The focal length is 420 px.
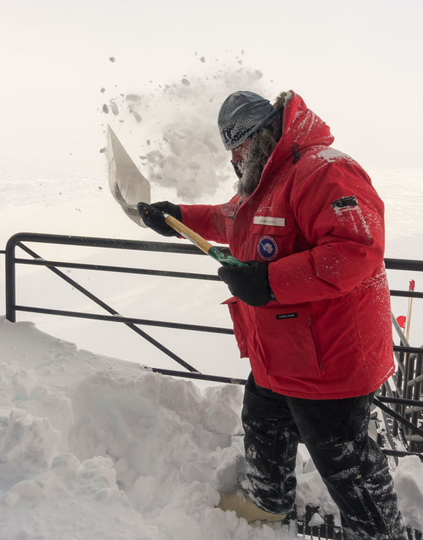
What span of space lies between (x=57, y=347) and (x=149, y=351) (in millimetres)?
13097

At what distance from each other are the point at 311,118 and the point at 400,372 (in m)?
4.10

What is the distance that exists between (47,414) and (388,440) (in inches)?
154

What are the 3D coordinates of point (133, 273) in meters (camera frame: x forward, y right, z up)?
(2.47, -0.46, -0.02)

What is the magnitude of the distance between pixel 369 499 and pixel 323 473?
16cm

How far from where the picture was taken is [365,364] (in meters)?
1.35

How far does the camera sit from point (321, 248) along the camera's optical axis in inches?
47.8

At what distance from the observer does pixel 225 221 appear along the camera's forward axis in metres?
1.98

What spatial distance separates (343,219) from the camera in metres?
1.20

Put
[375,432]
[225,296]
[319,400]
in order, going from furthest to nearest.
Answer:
[225,296] → [375,432] → [319,400]

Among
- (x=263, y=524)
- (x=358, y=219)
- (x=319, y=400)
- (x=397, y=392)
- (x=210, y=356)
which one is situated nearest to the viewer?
(x=358, y=219)

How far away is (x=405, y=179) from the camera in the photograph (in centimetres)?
2810

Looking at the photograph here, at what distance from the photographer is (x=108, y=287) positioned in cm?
1904

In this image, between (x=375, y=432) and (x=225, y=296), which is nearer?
(x=375, y=432)

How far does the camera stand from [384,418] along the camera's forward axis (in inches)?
196

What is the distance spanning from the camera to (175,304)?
18851 millimetres

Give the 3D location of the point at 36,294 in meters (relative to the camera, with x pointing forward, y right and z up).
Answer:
(15.53, -6.45, -0.92)

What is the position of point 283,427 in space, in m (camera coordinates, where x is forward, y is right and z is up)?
(1.68, 0.29, -0.63)

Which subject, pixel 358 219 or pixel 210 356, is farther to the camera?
pixel 210 356

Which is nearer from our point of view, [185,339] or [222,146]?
[222,146]

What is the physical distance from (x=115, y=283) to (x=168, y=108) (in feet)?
55.5

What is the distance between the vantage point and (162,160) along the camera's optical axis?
2.91 meters

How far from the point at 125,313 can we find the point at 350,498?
1648 centimetres
